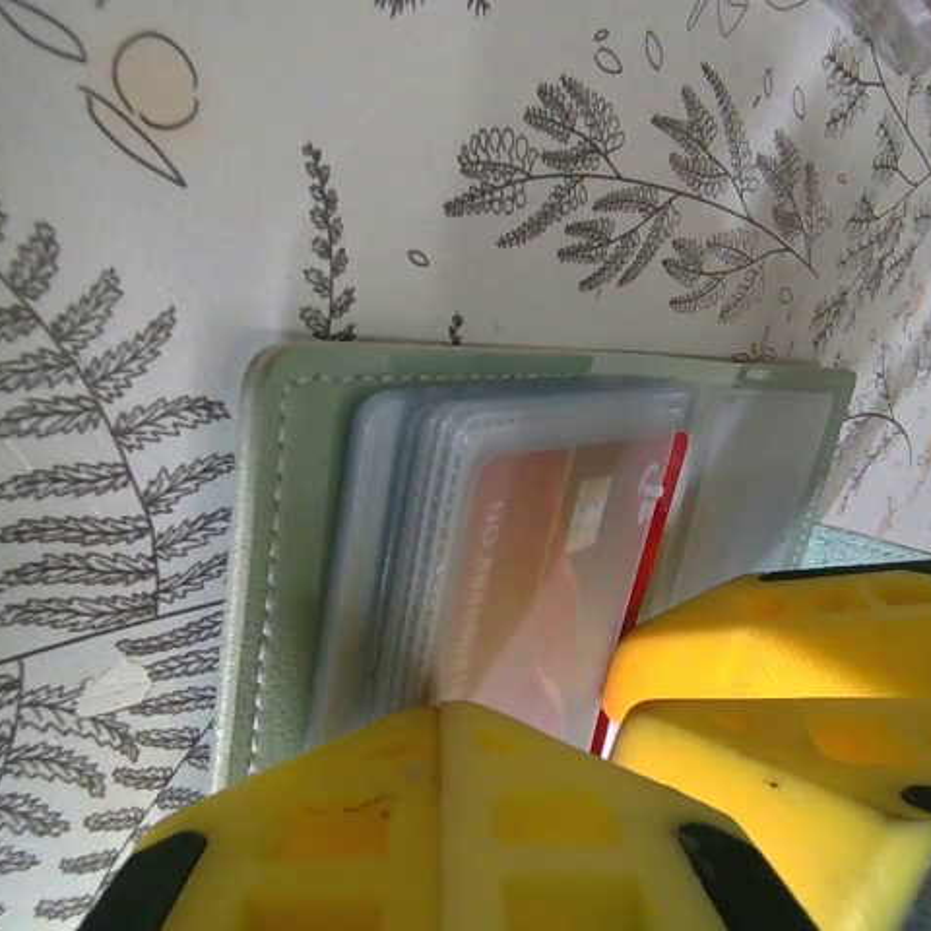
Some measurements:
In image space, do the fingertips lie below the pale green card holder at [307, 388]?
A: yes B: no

A

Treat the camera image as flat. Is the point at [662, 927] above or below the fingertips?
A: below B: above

A

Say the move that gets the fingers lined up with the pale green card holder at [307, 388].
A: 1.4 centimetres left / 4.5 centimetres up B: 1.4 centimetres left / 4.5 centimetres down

A

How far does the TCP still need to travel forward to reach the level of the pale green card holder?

0.5 centimetres

